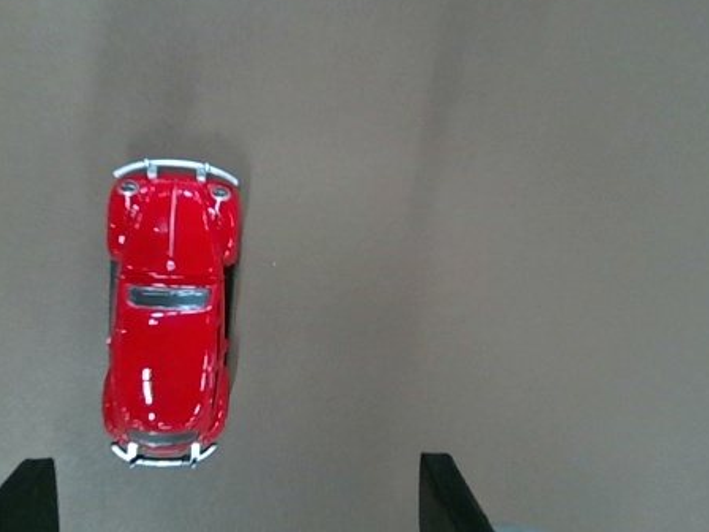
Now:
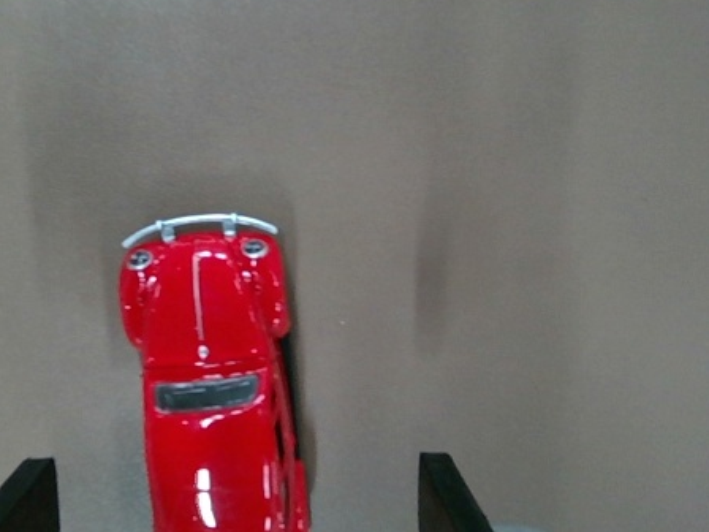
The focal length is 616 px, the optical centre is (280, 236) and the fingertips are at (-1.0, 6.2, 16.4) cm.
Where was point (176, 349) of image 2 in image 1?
[149, 261]
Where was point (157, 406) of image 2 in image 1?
[128, 300]
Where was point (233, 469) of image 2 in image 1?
[178, 358]
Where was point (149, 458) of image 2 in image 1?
[113, 342]
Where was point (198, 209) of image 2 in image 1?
[178, 155]
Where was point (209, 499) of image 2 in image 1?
[152, 380]
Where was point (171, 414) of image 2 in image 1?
[138, 308]
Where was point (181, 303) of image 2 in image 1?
[158, 226]
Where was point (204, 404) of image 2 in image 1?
[166, 305]
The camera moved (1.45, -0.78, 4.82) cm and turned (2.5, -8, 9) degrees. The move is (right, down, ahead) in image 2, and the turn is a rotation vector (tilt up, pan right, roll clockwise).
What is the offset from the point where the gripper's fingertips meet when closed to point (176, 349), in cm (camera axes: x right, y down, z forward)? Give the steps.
Match in image 1: (149, 261)
Lens distortion: small
Without the rotation = (149, 261) rotated by (-2.5, 8, -9) degrees = (244, 300)
Disparity in x = 244 - 176 = 68 px
Pixels from centre = 244 - 280 = -36 px
Depth = (focal length · move right - pixels from centre · move ahead) / disparity = (616 · 1.45 - (-36) · 4.82) / 68 = (893.2 - (-173.52)) / 68 = 1066.72 / 68 = 15.7 cm
Right of the camera = (x - centre x) · depth / focal length = (176 - 280) · 15.7 / 616 = -2.7 cm
Down from the camera = (y - centre y) · depth / focal length = (349 - 236) · 15.7 / 616 = 2.9 cm
From the fingertips = (right, down, depth) - fingertips = (-2.7, 2.9, 15.7) - (-1.0, 6.2, 16.4) = (-1.7, -3.3, -0.7) cm
Between the fingers? no
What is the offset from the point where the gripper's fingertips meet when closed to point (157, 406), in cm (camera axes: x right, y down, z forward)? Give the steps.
Match in image 1: (128, 300)
Lens distortion: small
Without the rotation = (128, 300) rotated by (-2.5, 8, -9) degrees = (229, 341)
Disparity in x = 229 - 157 = 72 px
Pixels from centre = 229 - 280 = -51 px
Depth = (focal length · move right - pixels from centre · move ahead) / disparity = (616 · 1.45 - (-51) · 4.82) / 72 = (893.2 - (-245.82)) / 72 = 1139.02 / 72 = 15.8 cm
Right of the camera = (x - centre x) · depth / focal length = (157 - 280) · 15.8 / 616 = -3.2 cm
Down from the camera = (y - centre y) · depth / focal length = (406 - 236) · 15.8 / 616 = 4.4 cm
From the fingertips = (right, down, depth) - fingertips = (-3.2, 4.4, 15.8) - (-1.0, 6.2, 16.4) = (-2.2, -1.8, -0.6) cm
Between the fingers? no
